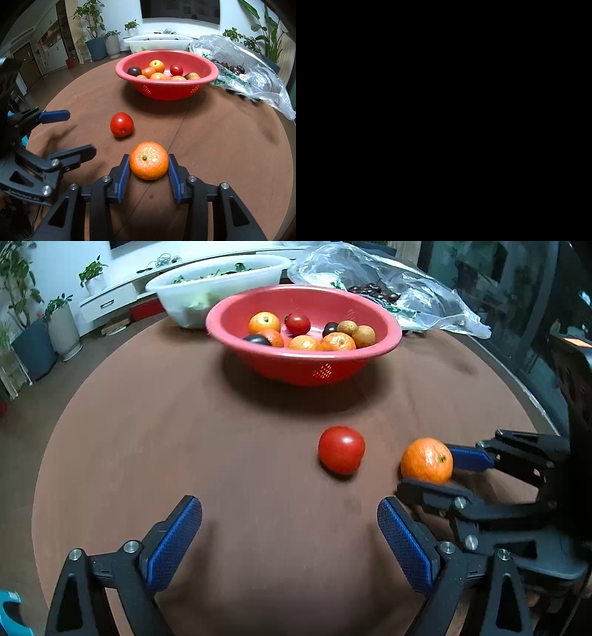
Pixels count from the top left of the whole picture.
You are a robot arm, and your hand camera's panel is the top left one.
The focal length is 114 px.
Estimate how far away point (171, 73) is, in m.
0.226
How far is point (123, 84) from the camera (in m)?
0.218
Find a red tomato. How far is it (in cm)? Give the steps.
Location: (121, 125)
Opposite edges: (118, 112), (124, 137)
Size in the image = sqrt((124 - 118)^2 + (137 - 112)^2) = 26 px
Actual size: about 3.2 cm
Depth = focal length * actual size / size in the image = 114 * 3.2 / 26 = 14.0 cm
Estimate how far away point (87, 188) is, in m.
0.064
